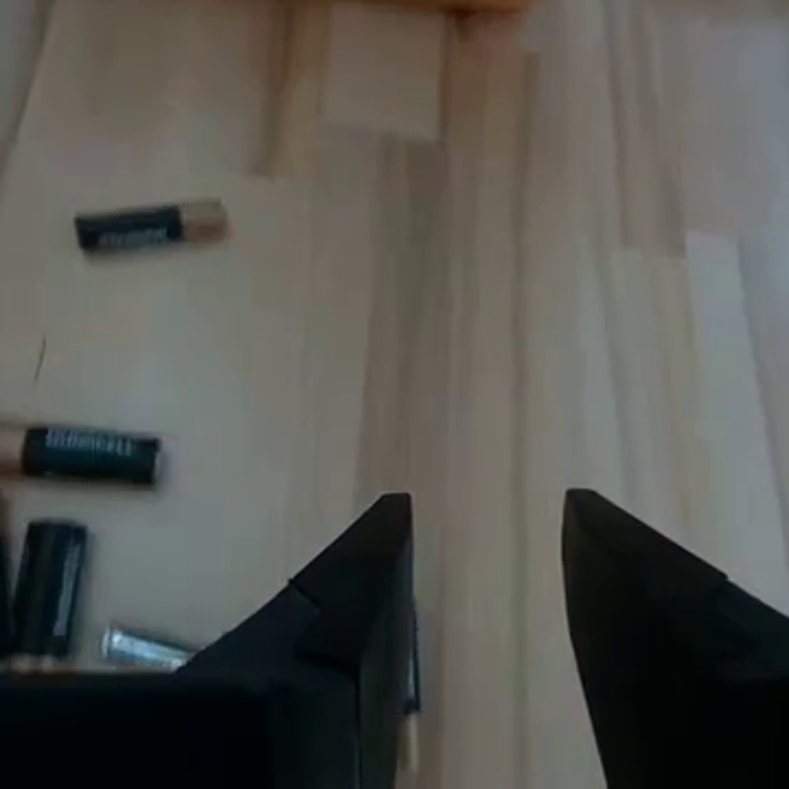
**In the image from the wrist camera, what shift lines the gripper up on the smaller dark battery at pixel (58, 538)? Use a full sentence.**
Lining up the fingers on the smaller dark battery at pixel (58, 538) means moving them 9.5cm to the left and 3.7cm down.

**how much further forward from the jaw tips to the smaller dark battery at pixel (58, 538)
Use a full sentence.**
Looking down the gripper's axis, the fingertips are behind the smaller dark battery at pixel (58, 538) by 5.5cm.

